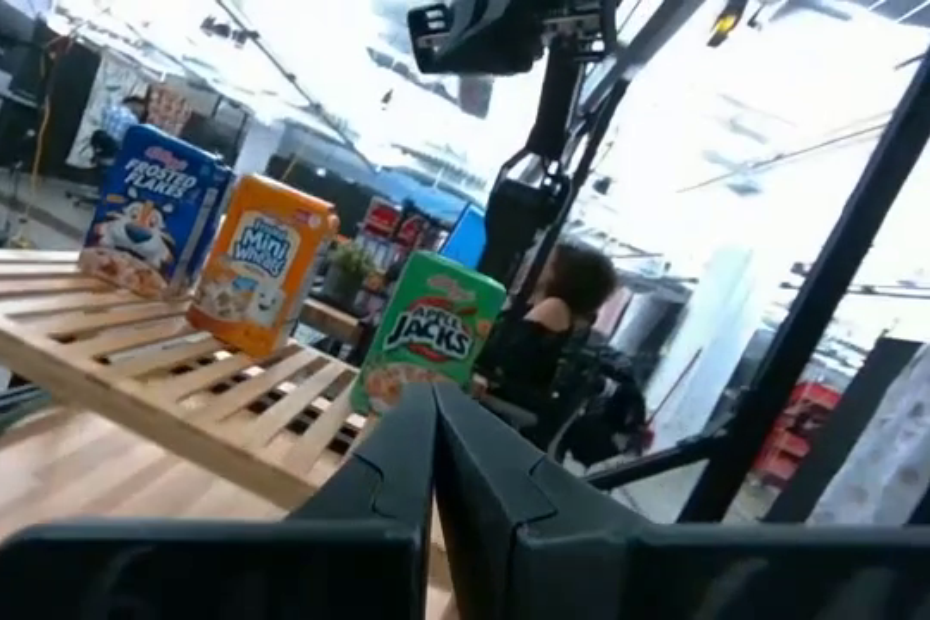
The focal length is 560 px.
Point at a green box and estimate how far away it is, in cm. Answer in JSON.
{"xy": [433, 336], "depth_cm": 40.4}
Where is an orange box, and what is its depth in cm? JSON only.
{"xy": [264, 259], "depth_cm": 41.6}
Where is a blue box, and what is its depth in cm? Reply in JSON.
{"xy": [155, 207], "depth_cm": 43.8}
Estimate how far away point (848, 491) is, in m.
2.90
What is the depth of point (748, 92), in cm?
371.2
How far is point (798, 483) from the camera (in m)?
3.29
